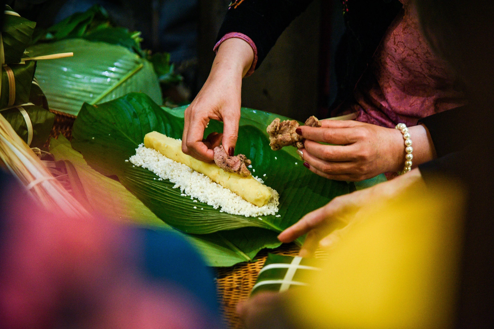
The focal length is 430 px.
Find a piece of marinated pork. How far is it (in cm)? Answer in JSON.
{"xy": [287, 132], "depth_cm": 66.8}
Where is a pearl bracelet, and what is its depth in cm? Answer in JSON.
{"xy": [406, 148], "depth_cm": 59.6}
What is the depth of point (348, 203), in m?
0.418
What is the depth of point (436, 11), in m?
0.373
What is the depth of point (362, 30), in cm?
75.4
